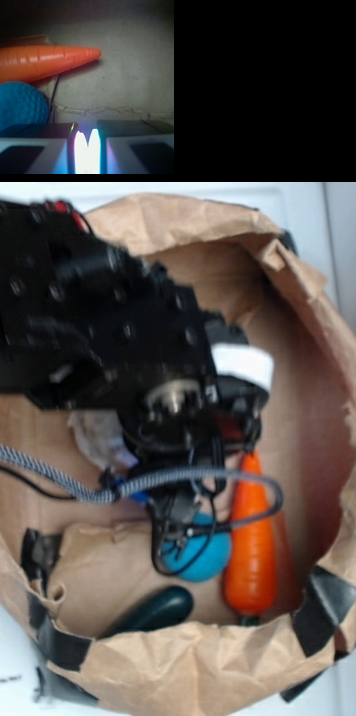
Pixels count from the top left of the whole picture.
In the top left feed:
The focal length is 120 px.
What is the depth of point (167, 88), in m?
0.086
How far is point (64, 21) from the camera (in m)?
0.094
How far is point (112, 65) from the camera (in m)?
0.091
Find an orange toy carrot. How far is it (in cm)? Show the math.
Pixel: (33, 65)
Edge pixels: (32, 45), (38, 79)
Size in the image = sqrt((38 - 32)^2 + (79 - 45)^2) = 35 px
Physical size ≈ 2.3 cm
Distance = focal length * physical size / size in the image = 120 * 2.3 / 35 = 7.9 cm
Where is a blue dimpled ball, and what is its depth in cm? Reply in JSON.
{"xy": [10, 107], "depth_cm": 6.2}
